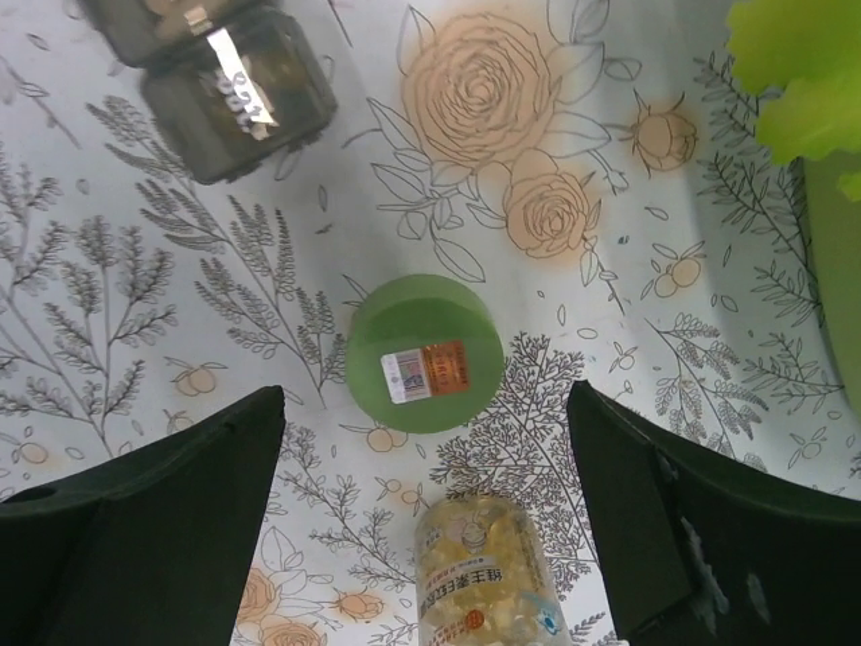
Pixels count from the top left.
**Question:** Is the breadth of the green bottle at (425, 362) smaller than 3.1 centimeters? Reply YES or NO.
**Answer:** NO

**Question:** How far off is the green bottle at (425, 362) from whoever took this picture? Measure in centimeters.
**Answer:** 16.1

